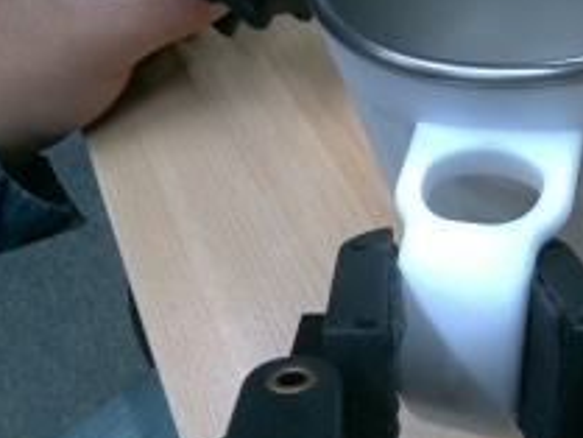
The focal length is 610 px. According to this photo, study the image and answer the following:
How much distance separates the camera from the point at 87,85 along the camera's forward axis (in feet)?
0.830

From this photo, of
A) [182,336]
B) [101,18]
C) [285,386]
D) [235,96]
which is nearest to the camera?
[285,386]

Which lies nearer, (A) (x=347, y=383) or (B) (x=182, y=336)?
(A) (x=347, y=383)

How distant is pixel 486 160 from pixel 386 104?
0.060 feet

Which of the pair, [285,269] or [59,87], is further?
[59,87]

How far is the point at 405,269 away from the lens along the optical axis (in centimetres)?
8.2

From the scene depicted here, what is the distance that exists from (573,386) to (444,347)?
18mm

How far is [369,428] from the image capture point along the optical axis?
7.5 cm

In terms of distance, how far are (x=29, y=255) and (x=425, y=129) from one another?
4.058 feet

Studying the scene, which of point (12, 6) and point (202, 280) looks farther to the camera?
point (12, 6)

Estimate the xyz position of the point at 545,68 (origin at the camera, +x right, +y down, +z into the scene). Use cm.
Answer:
(3.4, -2.0, 7.8)

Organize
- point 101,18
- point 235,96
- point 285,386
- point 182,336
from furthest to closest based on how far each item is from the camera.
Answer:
point 235,96 → point 101,18 → point 182,336 → point 285,386

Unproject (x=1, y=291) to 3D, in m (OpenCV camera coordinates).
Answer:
(-0.514, 0.133, 1.192)

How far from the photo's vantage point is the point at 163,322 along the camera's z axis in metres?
0.207

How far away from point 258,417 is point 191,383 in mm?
133

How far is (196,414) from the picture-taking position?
0.185 metres

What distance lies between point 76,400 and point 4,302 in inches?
10.82

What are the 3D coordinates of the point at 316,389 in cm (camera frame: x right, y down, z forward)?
(0.3, 1.9, 6.8)

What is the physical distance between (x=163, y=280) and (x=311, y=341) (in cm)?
14.0

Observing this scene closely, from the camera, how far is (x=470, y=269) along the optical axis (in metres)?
0.078

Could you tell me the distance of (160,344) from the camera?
0.665 feet

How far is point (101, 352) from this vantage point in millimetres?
1043

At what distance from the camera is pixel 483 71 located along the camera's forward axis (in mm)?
81
